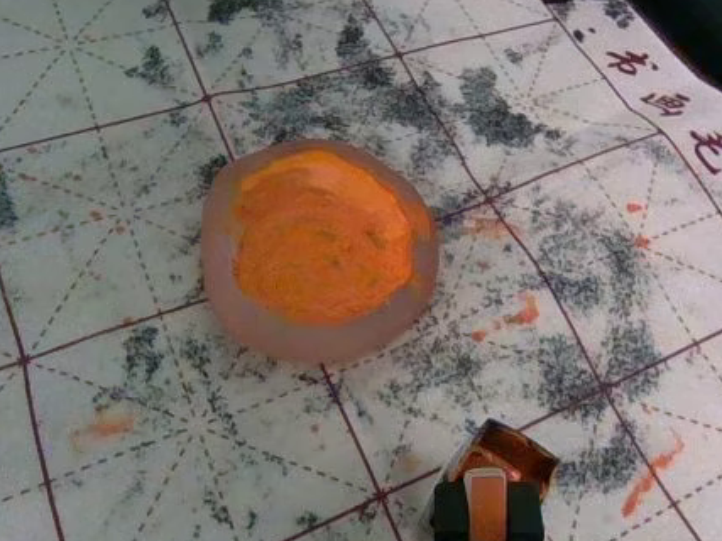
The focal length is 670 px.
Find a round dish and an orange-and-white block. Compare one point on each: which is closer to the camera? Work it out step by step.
Round dish: pixel (318, 342), depth ≈ 24.7 cm
Orange-and-white block: pixel (487, 508), depth ≈ 15.2 cm
Comparison: 15.2 < 24.7
Answer: orange-and-white block
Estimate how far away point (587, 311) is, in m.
0.280
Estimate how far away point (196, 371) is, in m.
0.247
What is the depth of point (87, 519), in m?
0.217
